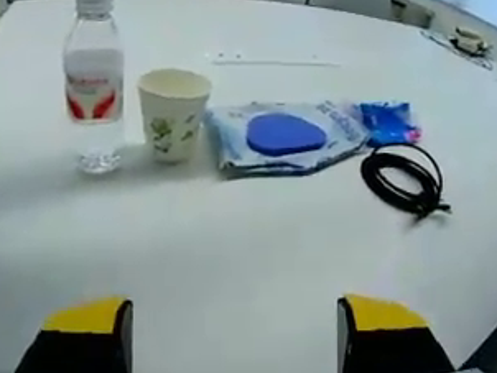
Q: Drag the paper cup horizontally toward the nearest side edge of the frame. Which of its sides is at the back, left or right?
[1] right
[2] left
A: [1] right
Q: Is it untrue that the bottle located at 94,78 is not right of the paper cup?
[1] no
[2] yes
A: [1] no
